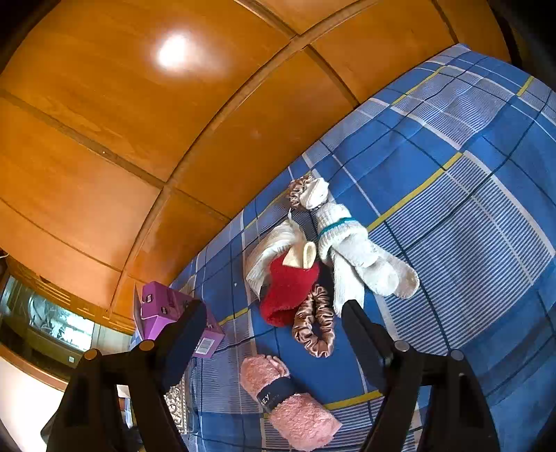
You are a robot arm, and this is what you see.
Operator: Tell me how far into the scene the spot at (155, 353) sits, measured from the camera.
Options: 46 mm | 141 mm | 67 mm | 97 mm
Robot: 67 mm
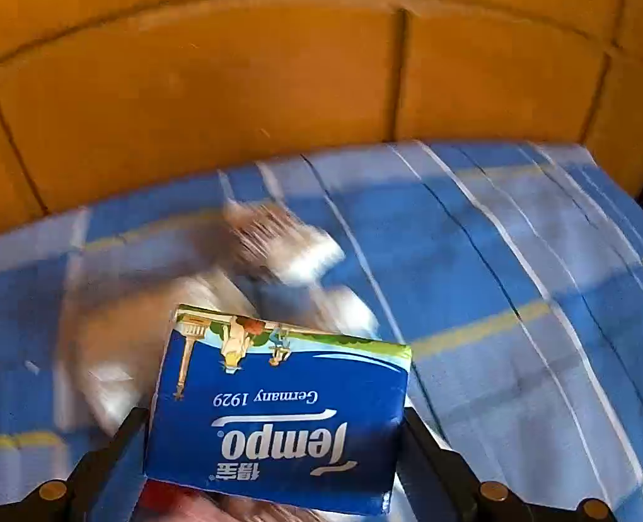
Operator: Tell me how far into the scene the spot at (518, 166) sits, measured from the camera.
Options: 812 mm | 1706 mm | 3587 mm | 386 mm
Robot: 386 mm
